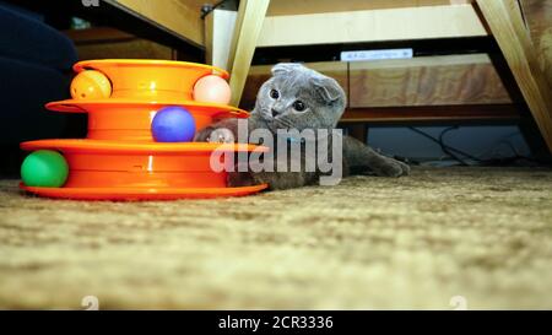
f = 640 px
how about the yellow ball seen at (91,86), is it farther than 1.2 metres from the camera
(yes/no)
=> No
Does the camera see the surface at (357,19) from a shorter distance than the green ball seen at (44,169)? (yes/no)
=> No
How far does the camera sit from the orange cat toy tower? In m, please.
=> That's 0.661 metres.
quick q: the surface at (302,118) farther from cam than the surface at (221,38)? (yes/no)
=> No
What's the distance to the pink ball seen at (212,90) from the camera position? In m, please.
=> About 0.682 metres from the camera.
